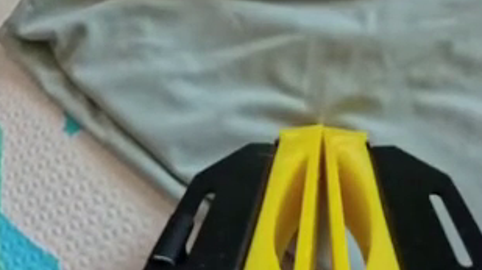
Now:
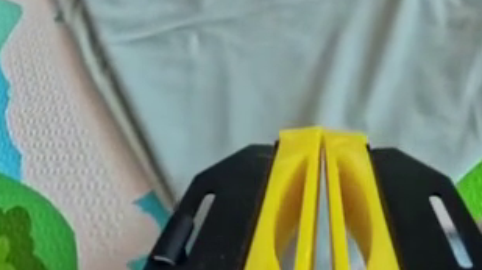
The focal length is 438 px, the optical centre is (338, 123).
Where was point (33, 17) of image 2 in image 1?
[26, 133]
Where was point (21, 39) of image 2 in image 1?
[23, 172]
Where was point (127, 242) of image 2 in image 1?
out of view
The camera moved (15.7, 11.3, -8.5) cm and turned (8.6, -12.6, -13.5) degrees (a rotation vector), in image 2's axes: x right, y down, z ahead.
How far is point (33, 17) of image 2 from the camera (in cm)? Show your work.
Same point in image 1: (26, 133)
Lens distortion: too large to triangulate
Depth ~ 37.1 cm
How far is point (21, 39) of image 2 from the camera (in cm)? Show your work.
Same point in image 1: (23, 172)
Lens distortion: too large to triangulate
Depth ~ 35.4 cm
